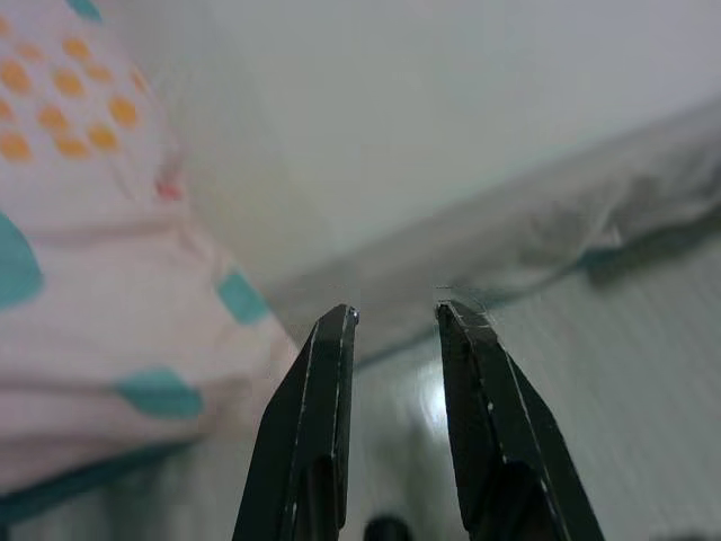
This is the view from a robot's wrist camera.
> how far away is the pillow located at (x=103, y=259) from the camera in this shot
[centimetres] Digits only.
20.3
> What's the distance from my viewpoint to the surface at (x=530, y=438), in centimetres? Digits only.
6.9
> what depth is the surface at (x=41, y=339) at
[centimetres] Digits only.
18.0
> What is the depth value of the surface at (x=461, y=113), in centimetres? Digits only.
35.8
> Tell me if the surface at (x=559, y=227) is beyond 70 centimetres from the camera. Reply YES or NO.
NO
